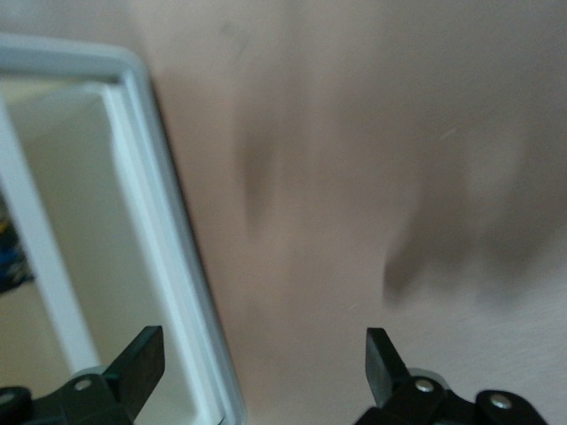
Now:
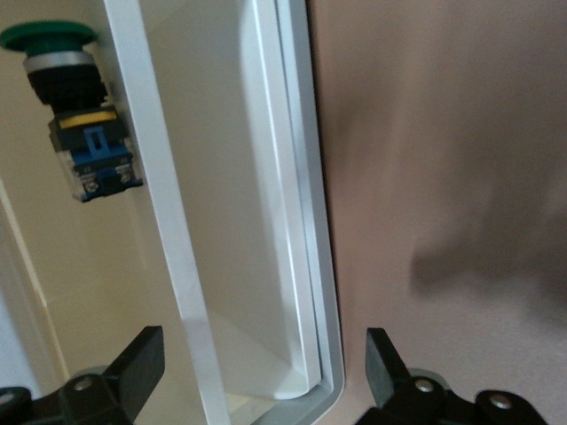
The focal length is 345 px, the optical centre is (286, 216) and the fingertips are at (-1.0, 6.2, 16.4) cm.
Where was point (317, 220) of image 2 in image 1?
[196, 289]
